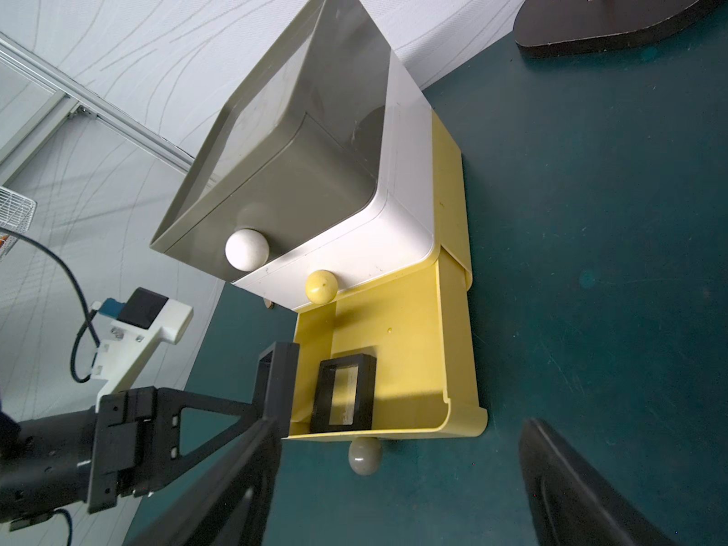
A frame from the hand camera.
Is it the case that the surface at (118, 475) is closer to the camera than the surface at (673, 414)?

no

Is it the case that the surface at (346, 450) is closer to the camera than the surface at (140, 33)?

yes

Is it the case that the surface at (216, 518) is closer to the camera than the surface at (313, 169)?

yes

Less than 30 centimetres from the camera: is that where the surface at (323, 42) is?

yes

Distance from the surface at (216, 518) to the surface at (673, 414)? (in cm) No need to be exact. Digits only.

24

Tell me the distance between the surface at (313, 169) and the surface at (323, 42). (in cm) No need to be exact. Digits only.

9

